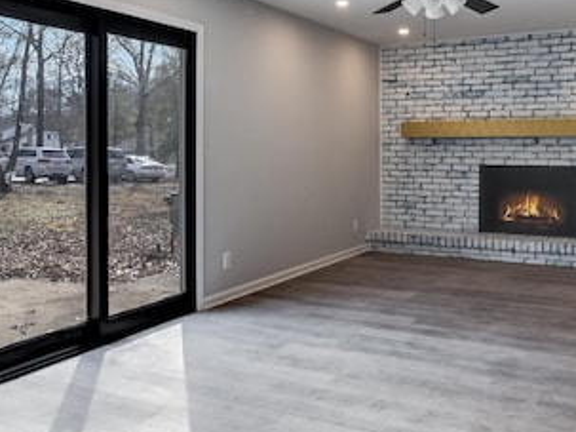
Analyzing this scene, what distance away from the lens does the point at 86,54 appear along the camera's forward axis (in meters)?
4.02

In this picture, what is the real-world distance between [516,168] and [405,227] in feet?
4.94

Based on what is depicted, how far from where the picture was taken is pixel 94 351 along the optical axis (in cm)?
411

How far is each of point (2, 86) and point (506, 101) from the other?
5407 mm

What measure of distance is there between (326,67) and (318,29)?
16.1 inches

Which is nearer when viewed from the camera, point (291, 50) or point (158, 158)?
point (158, 158)

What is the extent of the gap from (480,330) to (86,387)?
2535mm

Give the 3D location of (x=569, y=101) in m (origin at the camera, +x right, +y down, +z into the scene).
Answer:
(3.09, -1.25, 6.70)

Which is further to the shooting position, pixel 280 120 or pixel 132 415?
pixel 280 120

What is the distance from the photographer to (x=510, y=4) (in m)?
5.44

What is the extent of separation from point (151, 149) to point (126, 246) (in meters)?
0.70

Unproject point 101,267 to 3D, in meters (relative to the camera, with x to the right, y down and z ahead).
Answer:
(-1.20, 0.32, 4.23)

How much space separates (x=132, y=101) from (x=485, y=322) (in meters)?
2.94

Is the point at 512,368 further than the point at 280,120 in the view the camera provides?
No

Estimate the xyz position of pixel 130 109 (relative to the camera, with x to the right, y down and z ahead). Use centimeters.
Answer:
(-108, -74, 437)

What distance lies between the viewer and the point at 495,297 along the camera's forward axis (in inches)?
208

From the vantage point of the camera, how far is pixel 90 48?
4.03m

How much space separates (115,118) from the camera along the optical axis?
425 centimetres

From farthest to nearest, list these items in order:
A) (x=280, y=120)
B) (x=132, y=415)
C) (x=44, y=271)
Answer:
(x=280, y=120) > (x=44, y=271) > (x=132, y=415)

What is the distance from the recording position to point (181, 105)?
482cm

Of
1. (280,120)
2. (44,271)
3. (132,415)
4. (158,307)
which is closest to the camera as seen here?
(132,415)

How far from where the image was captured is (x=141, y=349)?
4.12 metres

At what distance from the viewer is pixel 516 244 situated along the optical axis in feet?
22.3
